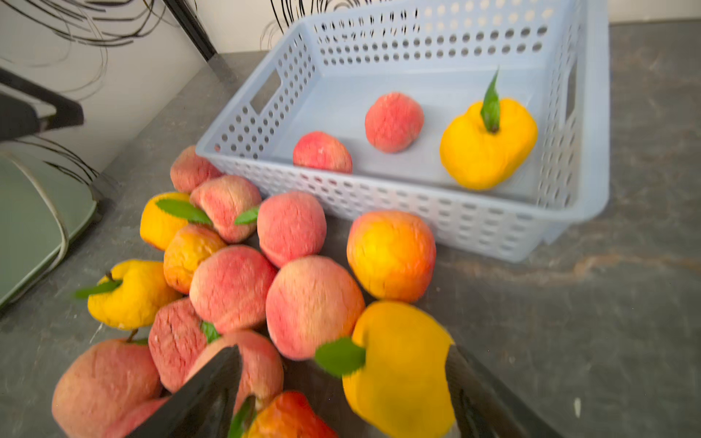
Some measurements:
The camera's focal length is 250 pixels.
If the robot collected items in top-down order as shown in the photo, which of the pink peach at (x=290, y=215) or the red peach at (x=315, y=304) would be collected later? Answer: the red peach
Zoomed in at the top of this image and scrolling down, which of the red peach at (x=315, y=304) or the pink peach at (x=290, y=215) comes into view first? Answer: the pink peach
